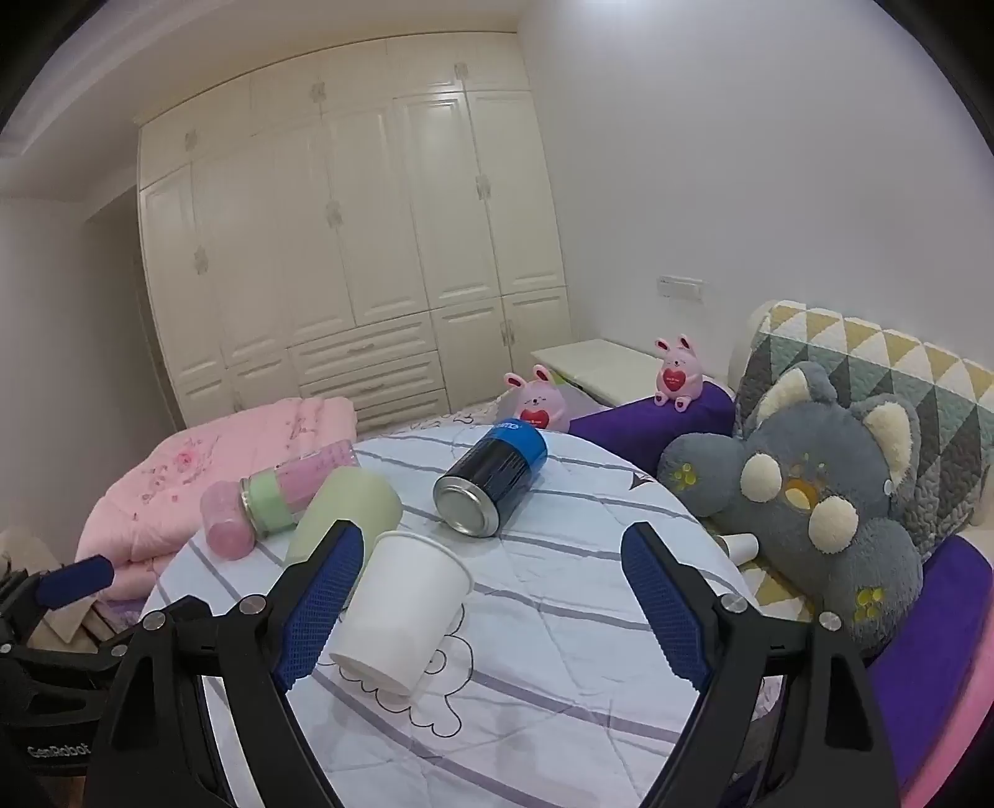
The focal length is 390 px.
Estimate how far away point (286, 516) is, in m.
0.344
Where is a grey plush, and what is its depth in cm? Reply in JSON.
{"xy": [819, 444], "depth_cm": 47.0}
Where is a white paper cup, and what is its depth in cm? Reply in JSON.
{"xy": [412, 587], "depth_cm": 20.4}
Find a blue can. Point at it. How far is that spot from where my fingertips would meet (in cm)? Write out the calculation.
Where the fingertips would meet: at (493, 532), depth ≈ 12.9 cm
Blue can: at (488, 481), depth ≈ 30.3 cm
Ahead = object depth - fingertip depth = 30.3 - 12.9 = 17.4 cm
Right of the fingertips ≈ -0.2 cm
Down from the fingertips ≈ 0.7 cm
Straight-line distance = sqrt(ahead^2 + right^2 + down^2) = sqrt(17.4^2 + (-0.2)^2 + 0.7^2) = 17.4 cm
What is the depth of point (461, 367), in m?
2.055
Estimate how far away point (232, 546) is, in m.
0.311
